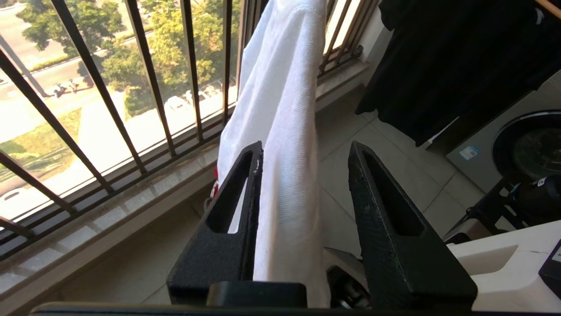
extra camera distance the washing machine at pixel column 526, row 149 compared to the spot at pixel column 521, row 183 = 0.382 m
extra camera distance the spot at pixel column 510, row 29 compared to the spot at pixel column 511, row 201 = 0.199 m
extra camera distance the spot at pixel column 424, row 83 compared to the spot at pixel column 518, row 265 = 0.579 m
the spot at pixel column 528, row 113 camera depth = 0.803 m
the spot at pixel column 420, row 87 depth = 0.859 m
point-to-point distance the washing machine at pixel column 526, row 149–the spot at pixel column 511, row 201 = 0.550 m
